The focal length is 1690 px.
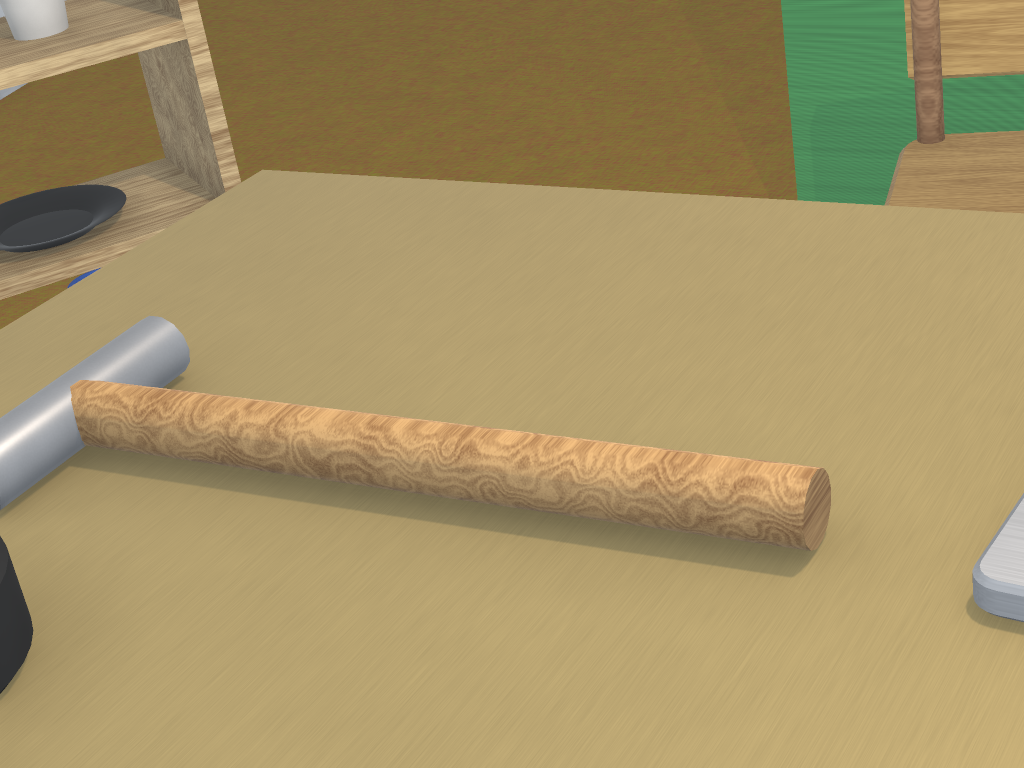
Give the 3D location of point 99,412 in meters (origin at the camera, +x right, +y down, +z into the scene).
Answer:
(-0.151, 0.010, 0.619)

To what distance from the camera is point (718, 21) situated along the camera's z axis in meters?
3.913

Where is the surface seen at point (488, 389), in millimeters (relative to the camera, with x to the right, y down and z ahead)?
(-9, 2, 632)

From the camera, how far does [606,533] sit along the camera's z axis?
53.1 cm

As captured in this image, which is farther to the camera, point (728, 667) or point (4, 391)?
point (4, 391)

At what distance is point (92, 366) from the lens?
64.3 centimetres

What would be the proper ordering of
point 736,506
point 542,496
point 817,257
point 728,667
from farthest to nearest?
point 817,257
point 542,496
point 736,506
point 728,667

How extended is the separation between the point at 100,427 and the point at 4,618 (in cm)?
13.0

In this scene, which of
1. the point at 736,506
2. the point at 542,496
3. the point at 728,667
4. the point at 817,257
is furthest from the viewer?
the point at 817,257

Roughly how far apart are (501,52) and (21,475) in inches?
136.30

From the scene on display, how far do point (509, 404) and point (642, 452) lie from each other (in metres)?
0.107

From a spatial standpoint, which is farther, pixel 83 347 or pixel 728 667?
pixel 83 347

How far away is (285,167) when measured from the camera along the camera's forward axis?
3459 mm

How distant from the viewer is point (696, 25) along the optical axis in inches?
154.00

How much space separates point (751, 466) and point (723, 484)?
0.010 meters

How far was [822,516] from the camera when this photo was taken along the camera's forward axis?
50.5cm

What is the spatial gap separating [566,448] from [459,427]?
42mm

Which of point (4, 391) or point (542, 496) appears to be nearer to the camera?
point (542, 496)

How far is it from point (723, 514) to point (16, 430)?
0.264 meters

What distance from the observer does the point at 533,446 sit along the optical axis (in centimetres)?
53.6

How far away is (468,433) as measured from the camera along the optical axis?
55.0 centimetres

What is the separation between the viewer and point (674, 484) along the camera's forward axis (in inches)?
20.05

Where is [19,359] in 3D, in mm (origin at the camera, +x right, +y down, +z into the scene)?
(-212, -11, 727)
